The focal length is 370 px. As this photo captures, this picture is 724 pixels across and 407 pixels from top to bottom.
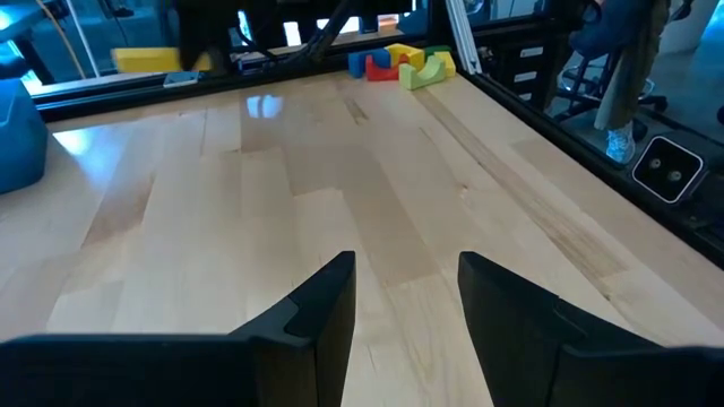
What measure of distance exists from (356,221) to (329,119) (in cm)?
19.9

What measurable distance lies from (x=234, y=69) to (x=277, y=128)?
0.641ft

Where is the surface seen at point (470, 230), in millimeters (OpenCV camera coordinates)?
(86, 19, 302)

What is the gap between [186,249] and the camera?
0.307 metres

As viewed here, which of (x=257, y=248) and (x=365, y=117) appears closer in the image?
(x=257, y=248)

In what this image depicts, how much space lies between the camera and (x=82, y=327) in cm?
25.5

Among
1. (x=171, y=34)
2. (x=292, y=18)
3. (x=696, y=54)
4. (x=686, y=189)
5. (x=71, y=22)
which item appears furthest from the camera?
(x=696, y=54)

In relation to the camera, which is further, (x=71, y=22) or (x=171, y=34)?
(x=71, y=22)

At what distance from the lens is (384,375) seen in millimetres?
216

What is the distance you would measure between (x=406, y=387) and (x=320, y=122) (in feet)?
1.111

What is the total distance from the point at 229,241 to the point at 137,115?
333 mm

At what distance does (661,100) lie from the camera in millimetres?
1929

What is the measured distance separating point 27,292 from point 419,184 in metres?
0.335

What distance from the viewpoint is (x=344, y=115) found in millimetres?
472

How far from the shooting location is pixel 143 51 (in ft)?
1.087

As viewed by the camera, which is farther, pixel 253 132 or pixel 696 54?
pixel 696 54

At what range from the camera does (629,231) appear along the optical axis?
0.949ft

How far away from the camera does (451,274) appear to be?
26.9 cm

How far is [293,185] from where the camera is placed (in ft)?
1.198

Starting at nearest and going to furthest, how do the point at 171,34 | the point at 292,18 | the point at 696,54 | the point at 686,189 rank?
1. the point at 686,189
2. the point at 171,34
3. the point at 292,18
4. the point at 696,54

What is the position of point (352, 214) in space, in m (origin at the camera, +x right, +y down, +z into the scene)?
(-0.012, 0.006, 0.326)

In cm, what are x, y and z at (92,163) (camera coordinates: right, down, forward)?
(-32.1, -5.2, 42.6)

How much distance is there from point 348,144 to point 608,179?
26.2 centimetres
